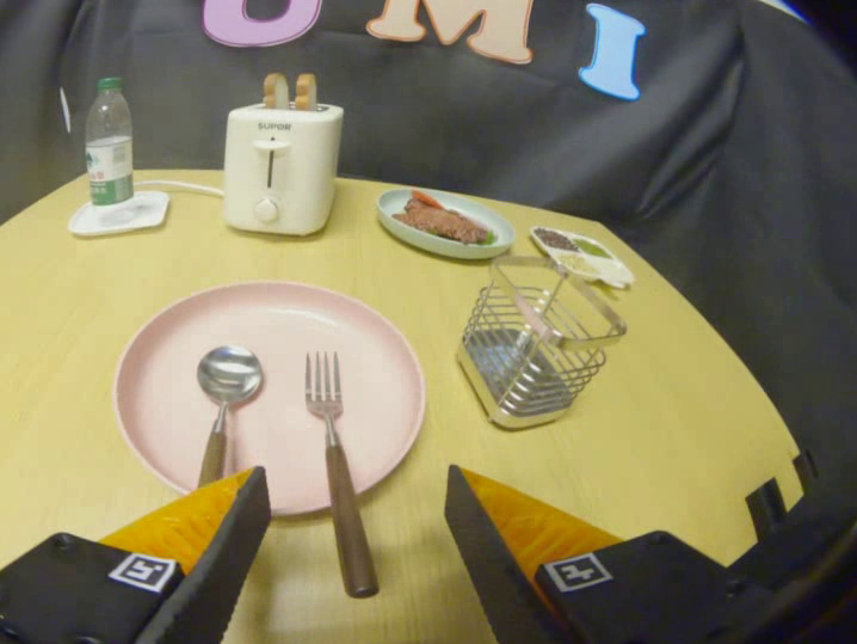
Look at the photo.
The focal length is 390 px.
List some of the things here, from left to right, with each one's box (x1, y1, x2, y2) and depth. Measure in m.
white coaster: [68, 191, 169, 238], 0.454 m
green plastic bottle: [85, 78, 134, 207], 0.330 m
pink plate: [115, 282, 425, 515], 0.218 m
white toaster: [223, 74, 344, 235], 0.380 m
light blue plate: [377, 189, 516, 259], 0.560 m
cooked meat: [394, 197, 489, 245], 0.499 m

